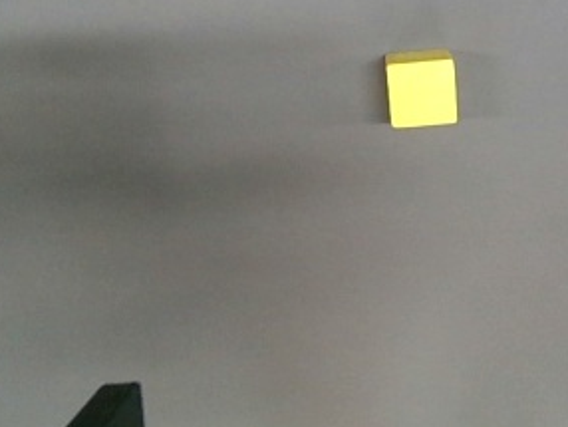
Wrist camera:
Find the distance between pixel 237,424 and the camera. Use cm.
About 73.3cm
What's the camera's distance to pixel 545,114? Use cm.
About 59.2cm
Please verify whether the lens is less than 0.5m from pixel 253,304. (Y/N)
N
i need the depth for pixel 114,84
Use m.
About 0.628m
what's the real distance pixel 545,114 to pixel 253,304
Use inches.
About 11.6in
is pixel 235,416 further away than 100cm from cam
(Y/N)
N
